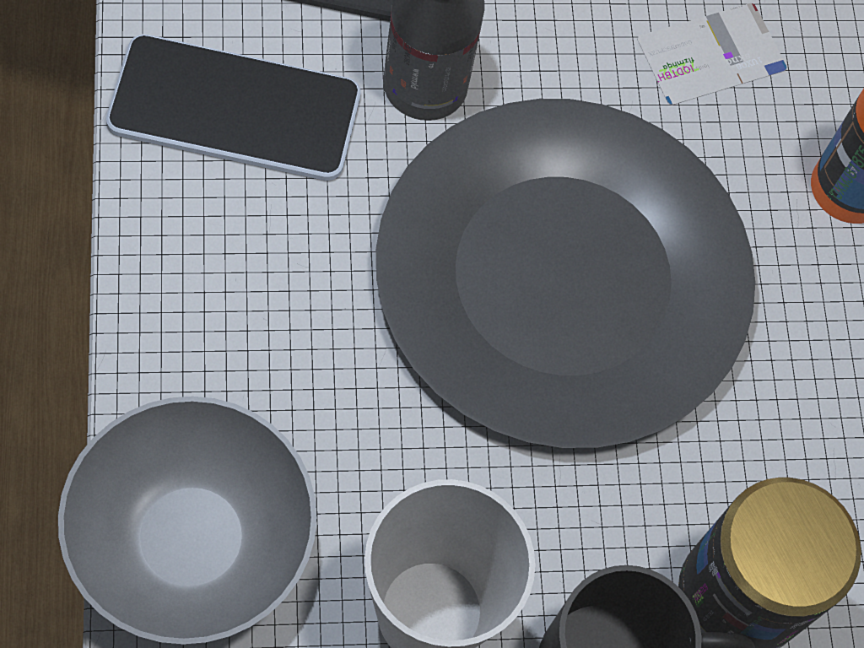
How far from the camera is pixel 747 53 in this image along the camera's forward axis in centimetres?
114.4

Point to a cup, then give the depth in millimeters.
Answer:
(447, 565), 990 millimeters

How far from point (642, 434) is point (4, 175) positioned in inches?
40.68

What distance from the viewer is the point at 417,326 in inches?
40.78

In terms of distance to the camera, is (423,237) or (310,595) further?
(423,237)

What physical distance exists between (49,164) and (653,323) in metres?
0.980

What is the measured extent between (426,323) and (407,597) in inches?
6.46

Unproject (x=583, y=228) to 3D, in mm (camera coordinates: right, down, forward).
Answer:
(93, -59, 1081)

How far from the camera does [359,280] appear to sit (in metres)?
1.058

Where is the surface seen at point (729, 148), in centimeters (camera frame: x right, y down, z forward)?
(18.9, -11.2, 111.6)

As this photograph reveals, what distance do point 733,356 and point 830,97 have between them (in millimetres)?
207

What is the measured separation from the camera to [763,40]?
1.149 meters

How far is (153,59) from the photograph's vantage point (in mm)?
1095

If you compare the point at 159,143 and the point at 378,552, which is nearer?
the point at 378,552

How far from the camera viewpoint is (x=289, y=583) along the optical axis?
0.940 meters

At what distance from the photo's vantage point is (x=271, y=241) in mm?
1063

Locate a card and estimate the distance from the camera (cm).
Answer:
[711, 53], 114.1 cm

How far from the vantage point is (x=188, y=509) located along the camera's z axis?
0.991m

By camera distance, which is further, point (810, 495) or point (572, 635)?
point (572, 635)
